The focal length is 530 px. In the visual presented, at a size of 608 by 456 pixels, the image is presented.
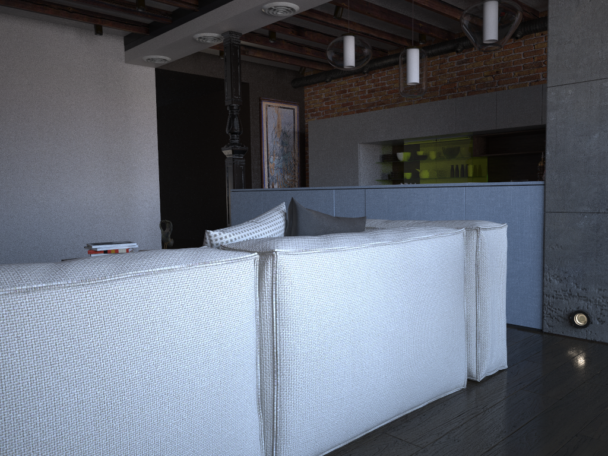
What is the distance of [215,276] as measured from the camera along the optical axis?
51.0 inches

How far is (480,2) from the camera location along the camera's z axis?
313 cm

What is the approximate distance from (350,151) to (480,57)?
1.92 m

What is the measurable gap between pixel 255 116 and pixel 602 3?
5.71 m

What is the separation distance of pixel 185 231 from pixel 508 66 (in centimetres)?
585

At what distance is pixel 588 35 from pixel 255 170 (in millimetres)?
5658

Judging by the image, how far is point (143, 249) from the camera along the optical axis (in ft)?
22.0

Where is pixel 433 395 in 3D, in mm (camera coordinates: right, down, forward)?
(486, 616, 1981)

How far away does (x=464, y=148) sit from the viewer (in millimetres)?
6105

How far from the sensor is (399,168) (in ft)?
23.7

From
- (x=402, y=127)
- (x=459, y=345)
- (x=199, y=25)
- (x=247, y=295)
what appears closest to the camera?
(x=247, y=295)

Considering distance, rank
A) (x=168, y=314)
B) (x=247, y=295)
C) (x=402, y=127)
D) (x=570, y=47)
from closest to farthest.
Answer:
1. (x=168, y=314)
2. (x=247, y=295)
3. (x=570, y=47)
4. (x=402, y=127)

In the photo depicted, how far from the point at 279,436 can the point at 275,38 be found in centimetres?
532

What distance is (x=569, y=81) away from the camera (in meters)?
2.75

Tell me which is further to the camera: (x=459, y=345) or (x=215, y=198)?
(x=215, y=198)

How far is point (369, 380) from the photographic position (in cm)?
164

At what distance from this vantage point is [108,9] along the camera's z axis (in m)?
5.13

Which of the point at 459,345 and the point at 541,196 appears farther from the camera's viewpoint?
the point at 541,196

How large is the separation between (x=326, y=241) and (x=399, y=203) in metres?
2.04

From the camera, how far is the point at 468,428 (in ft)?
5.81

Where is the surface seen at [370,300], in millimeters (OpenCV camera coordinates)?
(211, 217, 1660)

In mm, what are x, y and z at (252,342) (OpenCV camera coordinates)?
(-135, 290, 1379)

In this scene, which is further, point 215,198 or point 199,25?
point 215,198
